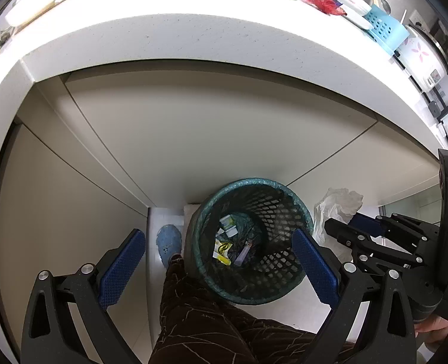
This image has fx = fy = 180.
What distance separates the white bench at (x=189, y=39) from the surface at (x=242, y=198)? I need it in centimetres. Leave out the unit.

40.1

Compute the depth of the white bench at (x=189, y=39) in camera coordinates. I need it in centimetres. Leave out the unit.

8.9

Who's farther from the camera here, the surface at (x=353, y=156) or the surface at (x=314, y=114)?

surface at (x=353, y=156)

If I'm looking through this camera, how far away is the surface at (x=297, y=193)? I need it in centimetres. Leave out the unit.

51.8

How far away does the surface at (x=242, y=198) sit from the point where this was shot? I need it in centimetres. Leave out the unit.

46.2

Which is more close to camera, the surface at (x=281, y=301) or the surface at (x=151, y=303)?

surface at (x=151, y=303)

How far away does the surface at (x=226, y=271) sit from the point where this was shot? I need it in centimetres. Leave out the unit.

45.1

